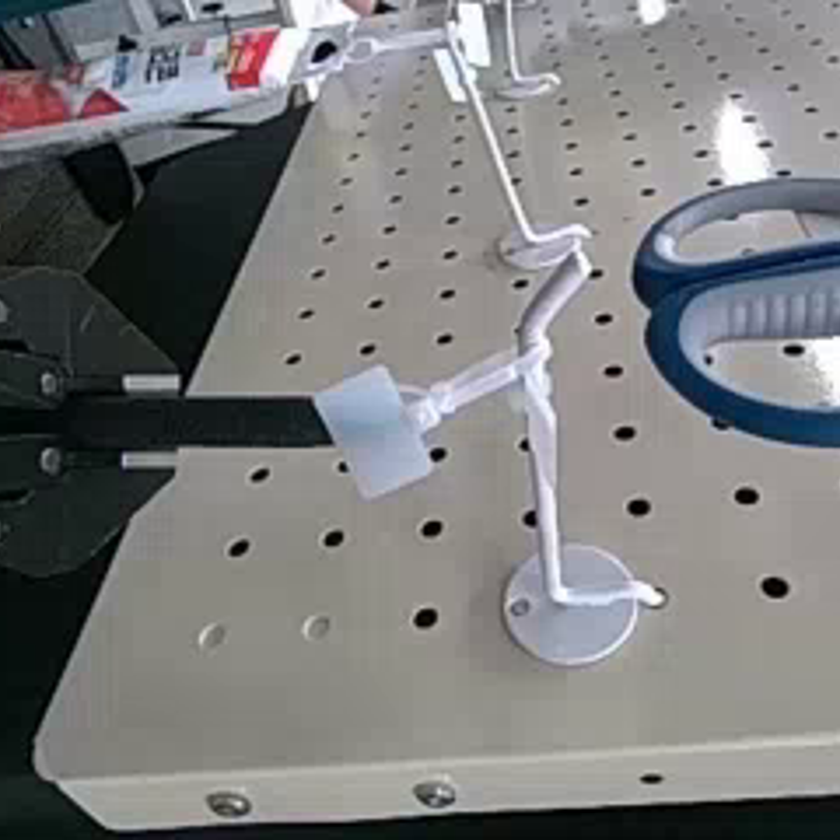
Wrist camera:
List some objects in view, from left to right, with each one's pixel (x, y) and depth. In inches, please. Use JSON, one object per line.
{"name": "white wire hook", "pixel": [519, 89], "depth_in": 17.2}
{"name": "white wire hook", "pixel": [526, 250], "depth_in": 12.2}

